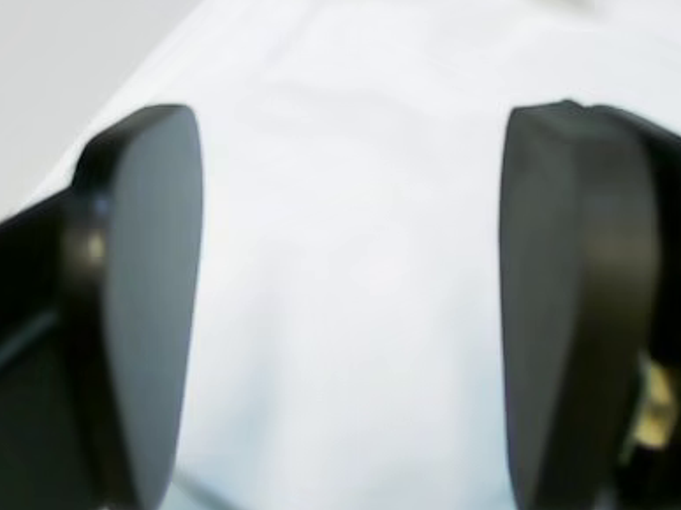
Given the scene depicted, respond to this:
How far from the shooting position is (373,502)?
21.1 centimetres

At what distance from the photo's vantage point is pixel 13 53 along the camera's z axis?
0.25m

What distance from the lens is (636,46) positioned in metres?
0.31

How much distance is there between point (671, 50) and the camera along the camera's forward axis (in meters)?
0.31

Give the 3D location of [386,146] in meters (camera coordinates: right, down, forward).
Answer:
(0.013, -0.030, 0.263)

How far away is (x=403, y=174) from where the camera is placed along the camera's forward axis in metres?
0.26

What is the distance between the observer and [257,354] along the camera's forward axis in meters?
0.22

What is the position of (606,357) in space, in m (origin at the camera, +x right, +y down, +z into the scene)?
(0.024, 0.009, 0.084)

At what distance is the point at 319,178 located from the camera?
25.4 cm

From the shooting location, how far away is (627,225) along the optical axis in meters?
0.08

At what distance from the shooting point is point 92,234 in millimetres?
86

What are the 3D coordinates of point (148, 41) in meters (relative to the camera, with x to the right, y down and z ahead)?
(-0.052, -0.059, 0.265)
